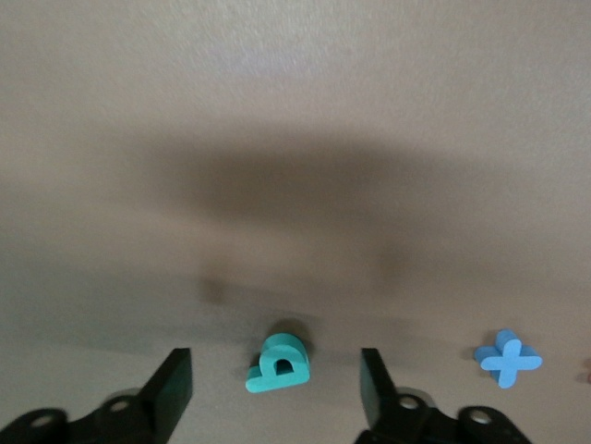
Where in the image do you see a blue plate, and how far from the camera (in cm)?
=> Not in this picture
